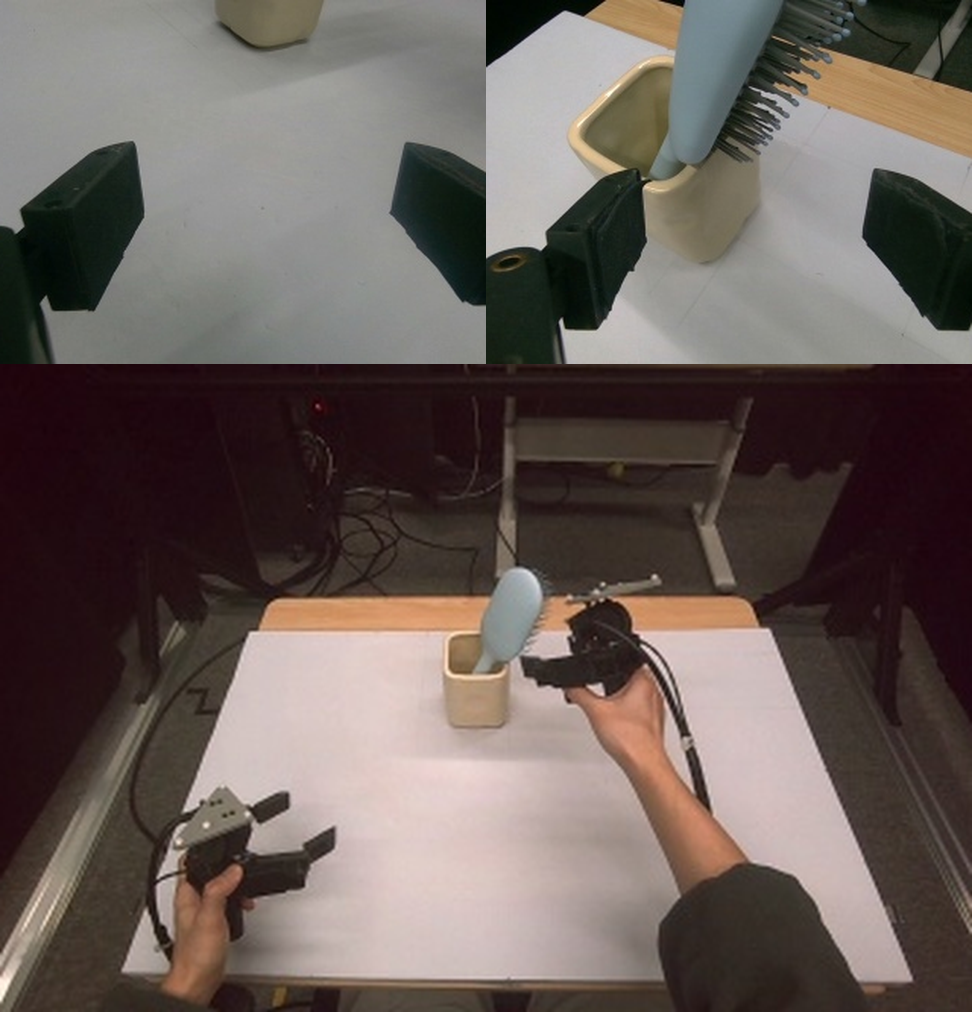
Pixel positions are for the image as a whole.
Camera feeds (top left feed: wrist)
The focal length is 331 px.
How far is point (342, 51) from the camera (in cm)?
32.6
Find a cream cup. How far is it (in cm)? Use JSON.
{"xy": [269, 21], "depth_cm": 27.6}
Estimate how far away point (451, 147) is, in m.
0.245
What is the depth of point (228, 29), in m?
0.322
